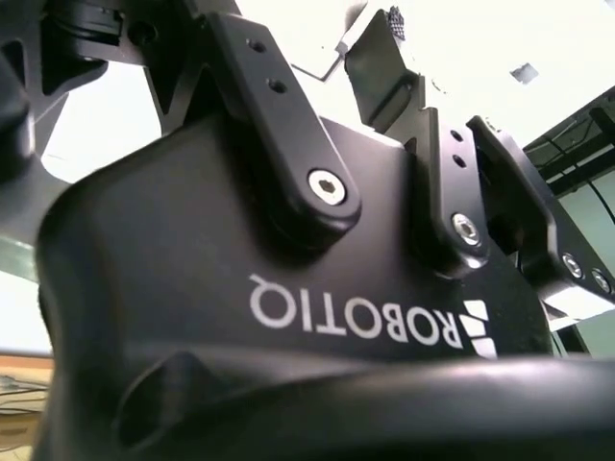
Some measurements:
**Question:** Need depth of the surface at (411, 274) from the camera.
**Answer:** The camera is 8.3 centimeters from the surface at (411, 274).

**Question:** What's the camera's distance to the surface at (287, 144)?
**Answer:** Close to 7.6 centimeters.

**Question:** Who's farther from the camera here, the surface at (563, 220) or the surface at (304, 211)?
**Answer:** Probably the surface at (563, 220).

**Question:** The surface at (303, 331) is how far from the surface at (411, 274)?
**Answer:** Approximately 3.0 centimeters.

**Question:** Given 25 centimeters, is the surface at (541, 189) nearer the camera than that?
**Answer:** yes

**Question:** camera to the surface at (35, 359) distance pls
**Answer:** 86.6 centimeters from the camera.

